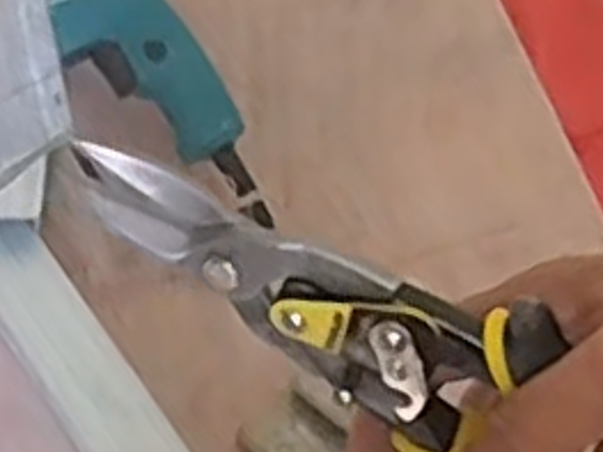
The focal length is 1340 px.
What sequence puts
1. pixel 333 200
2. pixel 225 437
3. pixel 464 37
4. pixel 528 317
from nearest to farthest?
pixel 528 317 < pixel 225 437 < pixel 333 200 < pixel 464 37

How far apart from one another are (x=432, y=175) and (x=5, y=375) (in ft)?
1.02

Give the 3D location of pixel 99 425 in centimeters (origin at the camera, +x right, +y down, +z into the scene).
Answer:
(-11.4, 11.3, 75.0)

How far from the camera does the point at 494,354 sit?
1.234 feet

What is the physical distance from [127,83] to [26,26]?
18.90 inches

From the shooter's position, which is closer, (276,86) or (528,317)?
(528,317)

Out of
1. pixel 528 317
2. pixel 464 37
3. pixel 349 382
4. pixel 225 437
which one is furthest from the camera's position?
pixel 464 37

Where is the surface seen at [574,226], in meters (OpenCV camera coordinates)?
(0.178, 0.000, 0.886)

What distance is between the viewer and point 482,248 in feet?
2.88

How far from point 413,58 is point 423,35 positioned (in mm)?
25

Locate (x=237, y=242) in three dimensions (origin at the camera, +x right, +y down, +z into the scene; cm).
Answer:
(-1.9, 0.5, 38.7)

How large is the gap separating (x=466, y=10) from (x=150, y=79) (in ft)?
0.88

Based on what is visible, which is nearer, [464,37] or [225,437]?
[225,437]

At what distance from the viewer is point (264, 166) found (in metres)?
0.89

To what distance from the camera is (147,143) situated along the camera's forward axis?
867 millimetres

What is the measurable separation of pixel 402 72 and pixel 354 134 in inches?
2.63

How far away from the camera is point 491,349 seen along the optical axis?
0.38 metres

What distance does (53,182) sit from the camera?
869mm

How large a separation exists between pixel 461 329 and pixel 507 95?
0.59 m

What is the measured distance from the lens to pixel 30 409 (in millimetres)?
804

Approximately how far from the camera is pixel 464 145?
36.37 inches

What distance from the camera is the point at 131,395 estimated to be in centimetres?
76.6

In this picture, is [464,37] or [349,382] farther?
[464,37]
